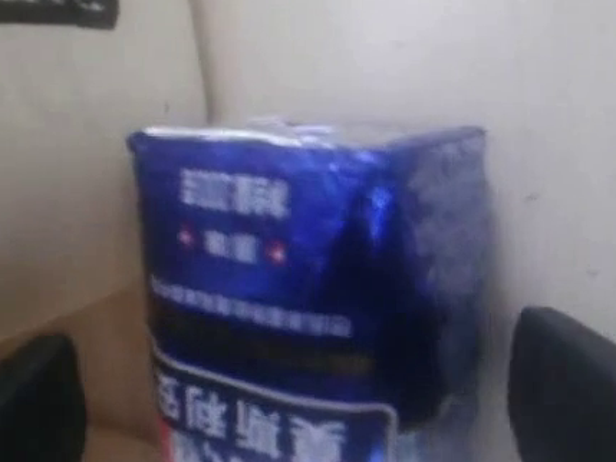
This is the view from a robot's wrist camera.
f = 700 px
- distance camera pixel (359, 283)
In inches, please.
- 3.5in
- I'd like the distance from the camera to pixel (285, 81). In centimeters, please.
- 14.3cm
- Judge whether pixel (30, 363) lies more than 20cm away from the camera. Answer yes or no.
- No
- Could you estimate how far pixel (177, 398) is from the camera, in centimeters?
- 10.8cm
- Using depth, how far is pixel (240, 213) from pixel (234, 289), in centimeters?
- 1.1cm
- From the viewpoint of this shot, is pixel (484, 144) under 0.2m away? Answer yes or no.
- Yes
